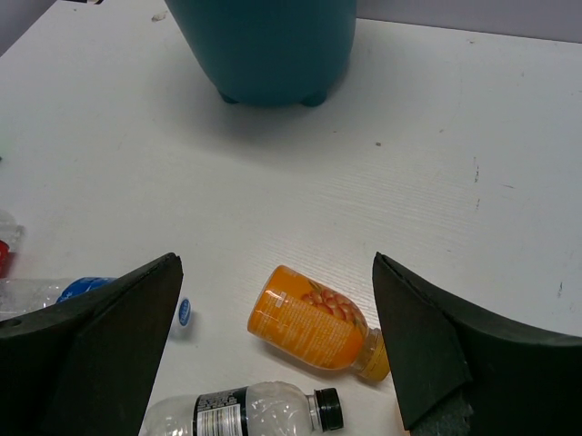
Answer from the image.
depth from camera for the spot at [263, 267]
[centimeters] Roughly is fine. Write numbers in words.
thirty-seven centimetres
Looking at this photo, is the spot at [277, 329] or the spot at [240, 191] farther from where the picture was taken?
the spot at [240, 191]
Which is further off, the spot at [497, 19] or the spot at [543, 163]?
the spot at [497, 19]
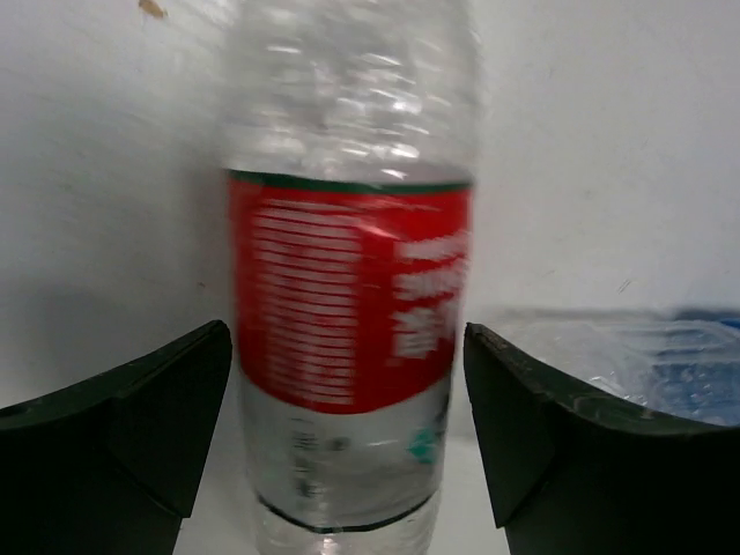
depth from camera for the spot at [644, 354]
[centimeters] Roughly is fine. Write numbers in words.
twenty-one centimetres
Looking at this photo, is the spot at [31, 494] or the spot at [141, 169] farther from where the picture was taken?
the spot at [141, 169]
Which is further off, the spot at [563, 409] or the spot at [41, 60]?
the spot at [41, 60]
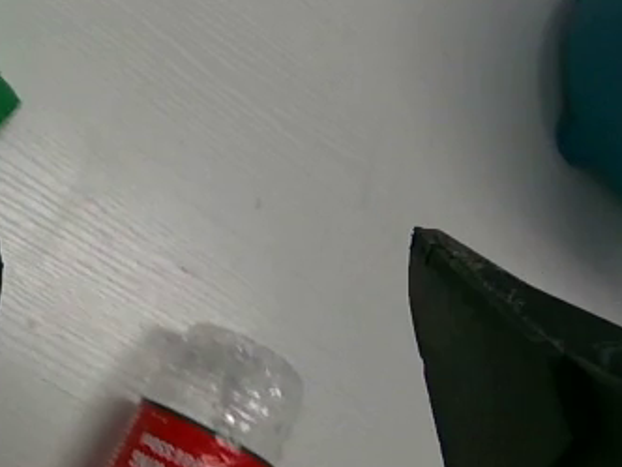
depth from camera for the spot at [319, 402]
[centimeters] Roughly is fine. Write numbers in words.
thirty-seven centimetres
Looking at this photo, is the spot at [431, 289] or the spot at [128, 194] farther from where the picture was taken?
the spot at [128, 194]
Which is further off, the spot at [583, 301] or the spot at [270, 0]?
the spot at [583, 301]
